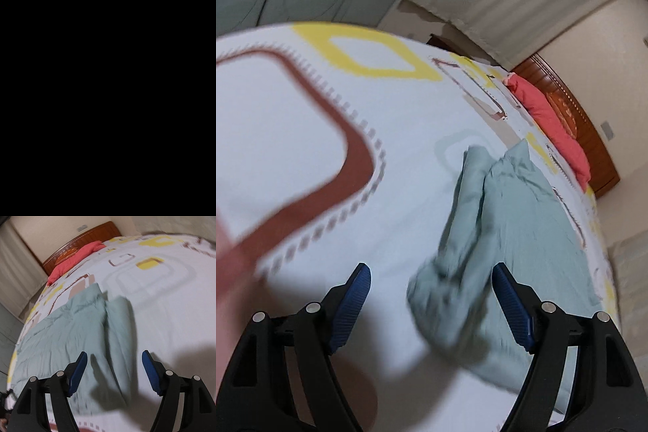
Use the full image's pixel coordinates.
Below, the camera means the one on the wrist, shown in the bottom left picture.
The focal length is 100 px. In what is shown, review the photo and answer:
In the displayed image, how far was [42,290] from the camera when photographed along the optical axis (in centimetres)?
157.7

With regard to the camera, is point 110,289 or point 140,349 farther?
point 110,289

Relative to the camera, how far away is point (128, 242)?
61.0 centimetres

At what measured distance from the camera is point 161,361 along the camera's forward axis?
113mm

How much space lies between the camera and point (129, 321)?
0.524 feet

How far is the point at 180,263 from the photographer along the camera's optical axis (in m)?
0.193

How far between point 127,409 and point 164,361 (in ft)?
0.261

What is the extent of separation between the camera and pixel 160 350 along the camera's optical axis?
0.121 m

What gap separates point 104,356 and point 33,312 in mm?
880

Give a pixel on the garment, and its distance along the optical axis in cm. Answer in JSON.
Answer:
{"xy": [66, 329], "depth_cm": 21.4}

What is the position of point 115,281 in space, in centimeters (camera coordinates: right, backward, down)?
(2.0, -28.5, -12.7)

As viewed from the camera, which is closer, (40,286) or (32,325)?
(32,325)

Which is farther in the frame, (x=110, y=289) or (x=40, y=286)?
(x=40, y=286)

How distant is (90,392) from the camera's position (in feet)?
0.368

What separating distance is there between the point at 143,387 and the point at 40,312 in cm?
68.6

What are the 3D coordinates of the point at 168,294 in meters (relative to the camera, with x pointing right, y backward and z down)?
(0.114, -0.165, -0.058)

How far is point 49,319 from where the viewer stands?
27.4cm

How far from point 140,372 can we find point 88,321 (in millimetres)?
126
